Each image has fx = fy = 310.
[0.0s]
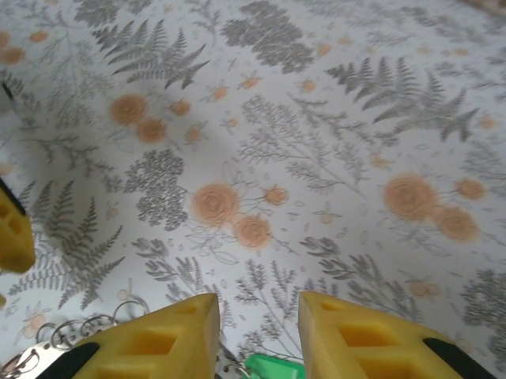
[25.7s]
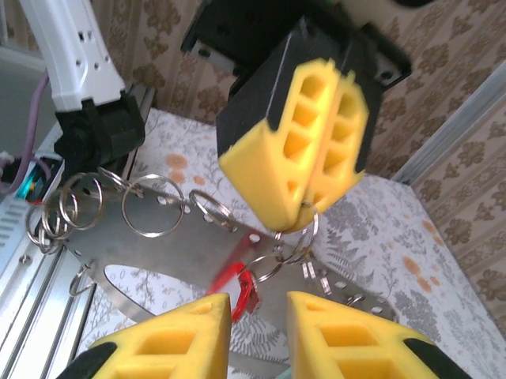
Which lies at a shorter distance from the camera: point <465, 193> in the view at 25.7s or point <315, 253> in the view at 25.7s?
point <315, 253> in the view at 25.7s

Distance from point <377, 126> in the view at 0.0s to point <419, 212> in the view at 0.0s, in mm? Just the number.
94

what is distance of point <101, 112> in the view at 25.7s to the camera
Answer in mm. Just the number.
335

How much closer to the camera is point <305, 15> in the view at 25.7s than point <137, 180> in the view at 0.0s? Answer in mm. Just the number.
169

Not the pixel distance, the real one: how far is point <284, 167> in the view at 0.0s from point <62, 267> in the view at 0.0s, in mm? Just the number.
210

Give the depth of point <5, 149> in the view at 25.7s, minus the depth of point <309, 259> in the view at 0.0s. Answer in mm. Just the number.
174

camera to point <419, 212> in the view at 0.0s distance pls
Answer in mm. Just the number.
267

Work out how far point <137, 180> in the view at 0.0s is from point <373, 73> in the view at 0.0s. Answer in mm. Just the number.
271

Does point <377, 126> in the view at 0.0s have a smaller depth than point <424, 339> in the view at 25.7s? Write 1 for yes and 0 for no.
0

